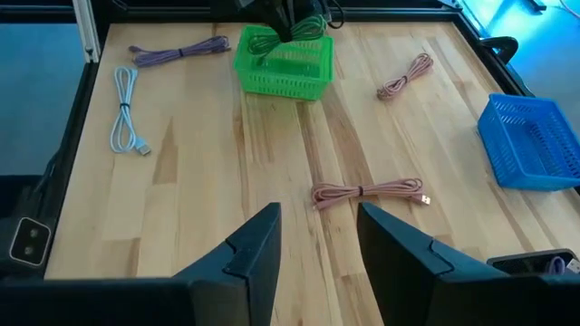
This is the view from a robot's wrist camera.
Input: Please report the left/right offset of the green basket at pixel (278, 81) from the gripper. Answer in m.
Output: left by 0.038 m
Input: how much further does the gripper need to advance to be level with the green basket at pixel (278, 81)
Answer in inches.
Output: approximately 14.8 in
